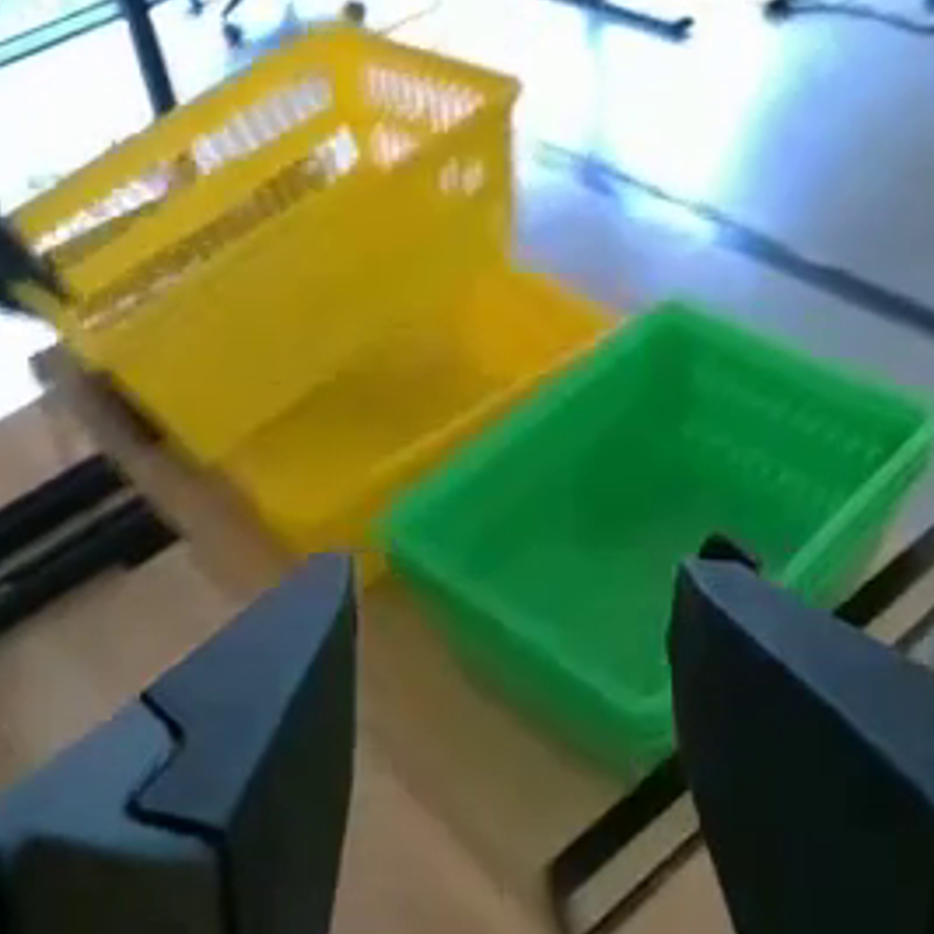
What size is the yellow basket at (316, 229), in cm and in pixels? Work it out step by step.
Physical span ≈ 20.0 cm
Opposite edges: (85, 356), (490, 74)
Apparent span = √((490 − 85)² + (356 − 74)²) = 494 px
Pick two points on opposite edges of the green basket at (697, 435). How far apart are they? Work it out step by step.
Physical span ≈ 15.4 cm
Opposite edges: (484, 671), (825, 365)
Apparent span = √((825 − 484)² + (671 − 365)²) = 458 px
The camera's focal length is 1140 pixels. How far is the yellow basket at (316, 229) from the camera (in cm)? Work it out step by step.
Depth = focal length × physical span / apparent span = 1140 × 20.0 / 494 = 46.2 cm
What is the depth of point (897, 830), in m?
0.066
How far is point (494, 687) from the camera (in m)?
0.383
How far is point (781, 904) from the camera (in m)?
0.081
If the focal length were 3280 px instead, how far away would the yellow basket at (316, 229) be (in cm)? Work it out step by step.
Depth = focal length × physical span / apparent span = 3280 × 20.0 / 494 = 132.8 cm
